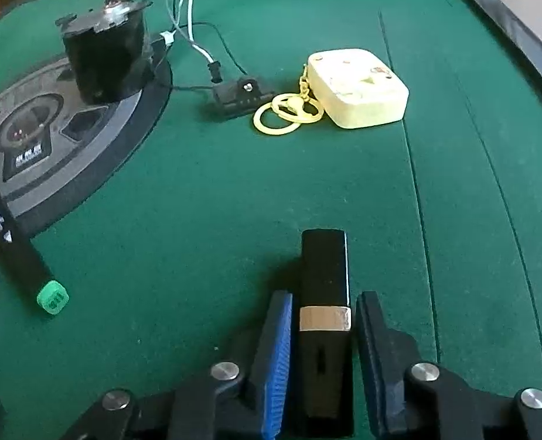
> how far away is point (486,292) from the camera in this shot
roughly 124 mm
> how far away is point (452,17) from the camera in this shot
roughly 299 mm
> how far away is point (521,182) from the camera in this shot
roughly 158 mm
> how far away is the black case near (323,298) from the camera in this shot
roughly 110 mm
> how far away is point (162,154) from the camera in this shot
roughly 181 mm
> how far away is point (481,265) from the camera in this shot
roughly 132 mm
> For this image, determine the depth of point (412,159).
roughly 170 mm
